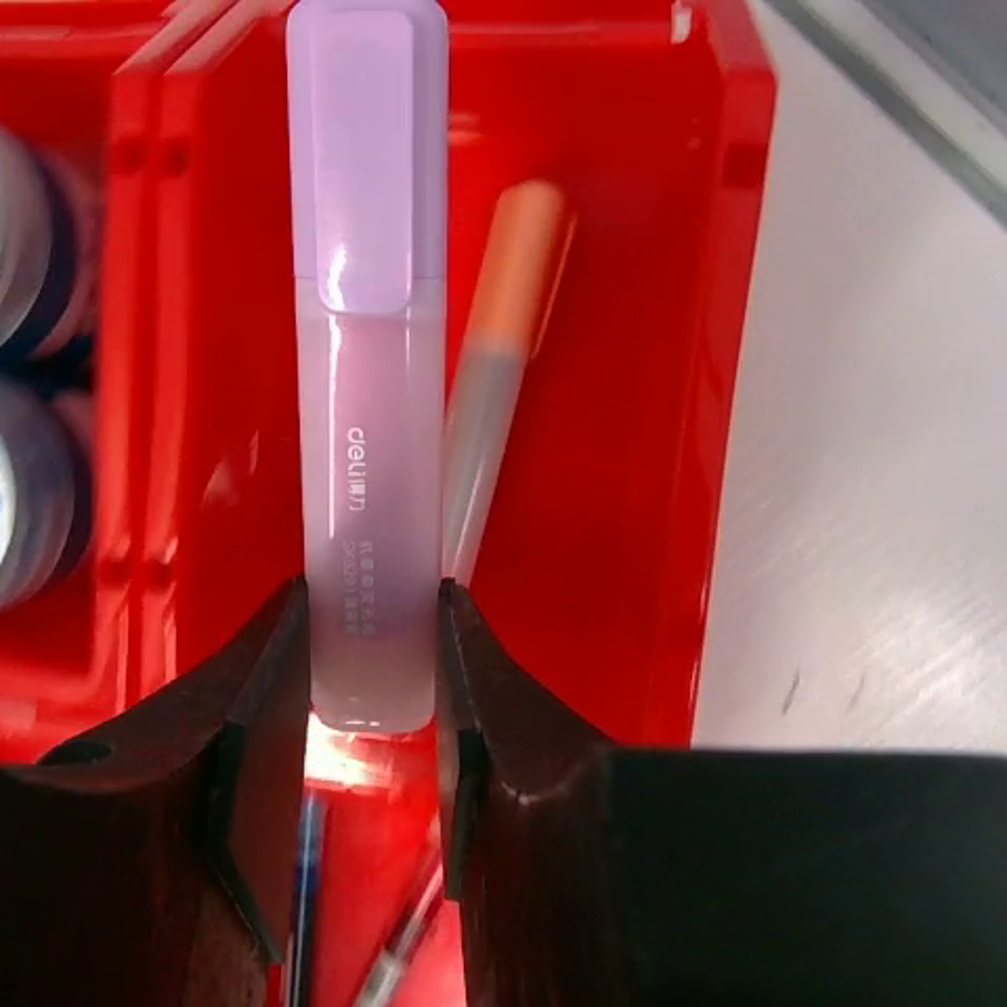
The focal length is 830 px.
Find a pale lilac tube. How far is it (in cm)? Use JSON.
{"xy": [368, 61], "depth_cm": 11.0}
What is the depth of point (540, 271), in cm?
21.6
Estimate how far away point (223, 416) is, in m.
0.19
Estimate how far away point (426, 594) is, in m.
0.14
